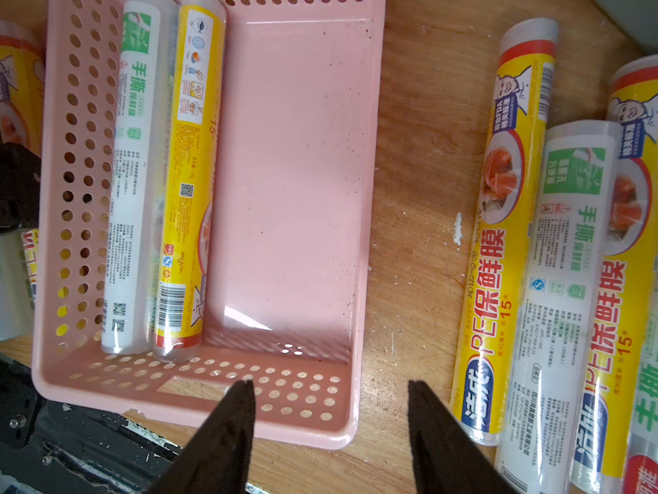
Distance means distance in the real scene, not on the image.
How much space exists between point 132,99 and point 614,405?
448mm

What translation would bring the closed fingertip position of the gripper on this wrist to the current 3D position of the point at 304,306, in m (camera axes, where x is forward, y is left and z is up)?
(0.177, 0.027, -0.005)

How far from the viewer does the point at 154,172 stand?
0.832ft

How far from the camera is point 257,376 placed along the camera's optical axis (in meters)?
0.24

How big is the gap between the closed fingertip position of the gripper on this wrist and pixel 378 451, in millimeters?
221

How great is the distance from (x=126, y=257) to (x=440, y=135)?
30.2 centimetres

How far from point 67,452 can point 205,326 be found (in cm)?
21.9

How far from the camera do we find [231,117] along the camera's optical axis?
0.917ft

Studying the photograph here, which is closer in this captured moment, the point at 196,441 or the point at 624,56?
the point at 196,441

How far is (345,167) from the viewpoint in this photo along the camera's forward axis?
0.26m

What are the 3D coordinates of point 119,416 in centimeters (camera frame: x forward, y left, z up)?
(31.1, 22.7, -17.2)

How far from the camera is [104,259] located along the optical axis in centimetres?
26.9

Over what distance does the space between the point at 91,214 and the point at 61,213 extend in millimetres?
23

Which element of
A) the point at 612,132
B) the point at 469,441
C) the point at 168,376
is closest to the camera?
the point at 469,441

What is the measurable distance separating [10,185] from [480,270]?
383mm

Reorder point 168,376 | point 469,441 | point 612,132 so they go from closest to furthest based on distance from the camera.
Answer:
1. point 469,441
2. point 612,132
3. point 168,376

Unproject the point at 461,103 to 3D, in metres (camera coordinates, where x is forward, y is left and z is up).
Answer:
(0.248, -0.122, 0.123)

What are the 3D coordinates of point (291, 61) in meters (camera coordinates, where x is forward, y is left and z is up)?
(0.268, 0.036, 0.168)

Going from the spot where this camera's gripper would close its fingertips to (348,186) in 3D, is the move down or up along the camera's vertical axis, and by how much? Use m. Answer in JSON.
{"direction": "up", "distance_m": 0.103}

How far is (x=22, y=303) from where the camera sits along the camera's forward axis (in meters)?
0.29

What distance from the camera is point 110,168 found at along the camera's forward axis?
10.64 inches

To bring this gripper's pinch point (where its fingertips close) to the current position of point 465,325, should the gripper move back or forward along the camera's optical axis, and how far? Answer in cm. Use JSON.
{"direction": "forward", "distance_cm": 13.4}

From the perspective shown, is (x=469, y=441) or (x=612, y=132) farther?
(x=612, y=132)

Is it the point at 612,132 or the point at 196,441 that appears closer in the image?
the point at 196,441

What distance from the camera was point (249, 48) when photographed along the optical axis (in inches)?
10.83

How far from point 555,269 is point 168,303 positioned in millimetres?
316

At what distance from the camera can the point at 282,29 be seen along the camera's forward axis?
269mm
